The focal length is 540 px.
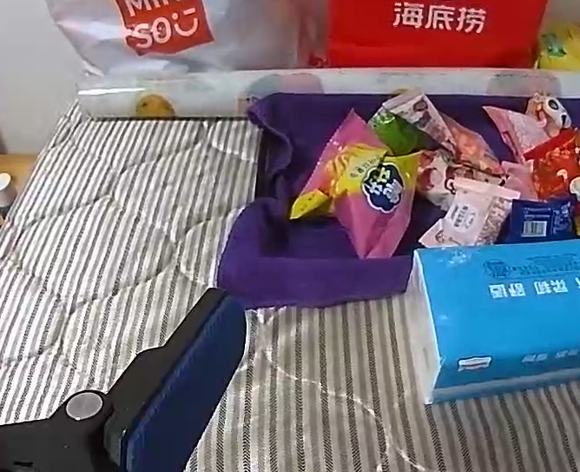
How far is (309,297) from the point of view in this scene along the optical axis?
1.182 feet

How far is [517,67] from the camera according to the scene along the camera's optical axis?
0.517m

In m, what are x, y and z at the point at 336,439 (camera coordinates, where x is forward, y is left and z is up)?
(0.305, -0.021, -0.122)

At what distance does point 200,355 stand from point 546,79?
1.658 ft

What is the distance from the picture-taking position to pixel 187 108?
51.2cm

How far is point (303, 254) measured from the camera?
0.399 m

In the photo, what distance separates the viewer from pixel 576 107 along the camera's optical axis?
18.62 inches

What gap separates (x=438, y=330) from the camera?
285 millimetres

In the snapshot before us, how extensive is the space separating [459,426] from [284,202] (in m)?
0.211

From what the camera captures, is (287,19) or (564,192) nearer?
(564,192)

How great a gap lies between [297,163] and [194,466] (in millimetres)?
271

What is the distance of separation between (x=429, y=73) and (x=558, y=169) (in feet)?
0.578

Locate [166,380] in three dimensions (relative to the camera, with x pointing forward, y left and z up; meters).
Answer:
(0.089, 0.022, -0.025)

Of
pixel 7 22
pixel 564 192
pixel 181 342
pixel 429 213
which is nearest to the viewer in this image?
pixel 181 342

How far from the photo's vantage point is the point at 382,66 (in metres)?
0.539

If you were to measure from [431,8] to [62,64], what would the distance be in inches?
20.44

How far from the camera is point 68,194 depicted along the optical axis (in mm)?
464

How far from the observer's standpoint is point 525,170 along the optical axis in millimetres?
412

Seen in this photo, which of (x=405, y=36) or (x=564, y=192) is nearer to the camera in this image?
(x=564, y=192)

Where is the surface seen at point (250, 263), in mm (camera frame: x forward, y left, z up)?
(358, 27, -19)

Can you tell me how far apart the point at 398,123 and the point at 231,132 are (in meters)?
0.175

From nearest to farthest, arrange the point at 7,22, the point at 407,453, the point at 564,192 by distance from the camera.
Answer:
the point at 407,453, the point at 564,192, the point at 7,22
